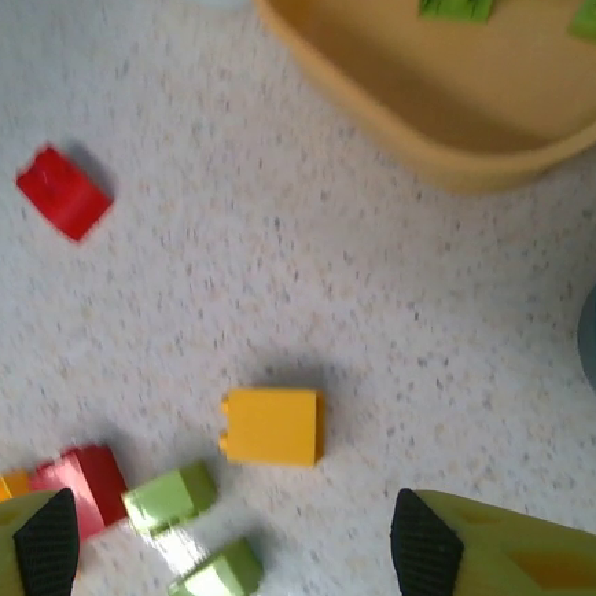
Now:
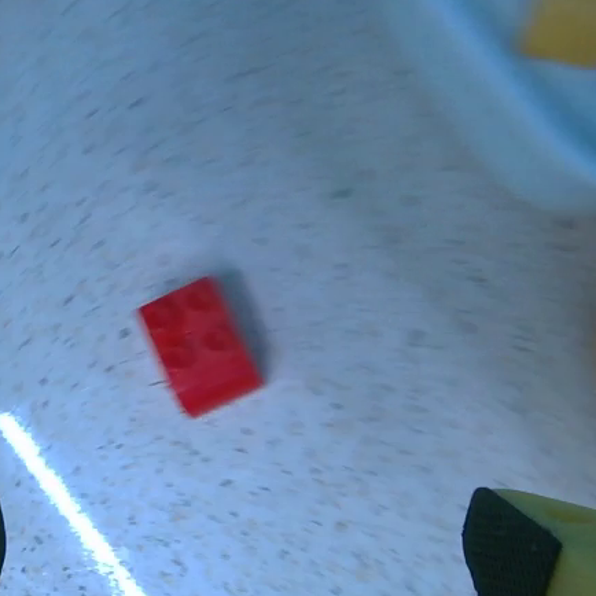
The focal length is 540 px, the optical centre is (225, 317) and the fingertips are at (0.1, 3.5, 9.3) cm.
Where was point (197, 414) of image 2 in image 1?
[78, 237]
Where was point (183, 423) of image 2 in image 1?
[72, 247]
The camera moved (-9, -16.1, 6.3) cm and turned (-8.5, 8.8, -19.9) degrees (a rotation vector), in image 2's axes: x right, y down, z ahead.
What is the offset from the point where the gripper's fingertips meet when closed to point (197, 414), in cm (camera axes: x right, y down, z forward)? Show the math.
Match in image 1: (78, 237)
Lens distortion: small
Without the rotation = (78, 237) rotated by (8.5, -8.8, 19.9) degrees = (33, 82)
Parallax in y = 82 − 414 = -332 px
Pixels from centre = 82 − 317 = -235 px
Depth = (focal length × move down − pixels from centre × move ahead) ÷ parallax = (540 × (-16.1) − (-235) × 6.3) ÷ (-332) = (-8694 − (-1480.5)) ÷ (-332) = -7213.5 ÷ (-332) = 21.7 cm
Right of the camera = (x − centre x) × depth ÷ focal length = (197 − 225) × 21.7 ÷ 540 = -1.1 cm
Down from the camera = (y − centre y) × depth ÷ focal length = (414 − 317) × 21.7 ÷ 540 = 3.9 cm
Offset = (right, down, depth) − fingertips = (-1.1, 3.9, 21.7) − (0.1, 3.5, 9.3) = (-1.2, 0.4, 12.4) cm
If I closed now, would that point be between the fingertips? no
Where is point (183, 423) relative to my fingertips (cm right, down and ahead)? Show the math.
Match in image 1: (72, 247)
Lens distortion: small
Without the rotation = (72, 247) rotated by (8.5, -8.8, 19.9) degrees = (23, 90)
Parallax in y = 90 − 423 = -333 px
Pixels from centre = 90 − 317 = -227 px
Depth = (focal length × move down − pixels from centre × move ahead) ÷ parallax = (540 × (-16.1) − (-227) × 6.3) ÷ (-333) = (-8694 − (-1430.1)) ÷ (-333) = -7263.9 ÷ (-333) = 21.8 cm
Right of the camera = (x − centre x) × depth ÷ focal length = (183 − 225) × 21.8 ÷ 540 = -1.7 cm
Down from the camera = (y − centre y) × depth ÷ focal length = (423 − 317) × 21.8 ÷ 540 = 4.3 cm
Offset = (right, down, depth) − fingertips = (-1.7, 4.3, 21.8) − (0.1, 3.5, 9.3) = (-1.8, 0.8, 12.5) cm
If I closed now, would that point be between the fingertips? no
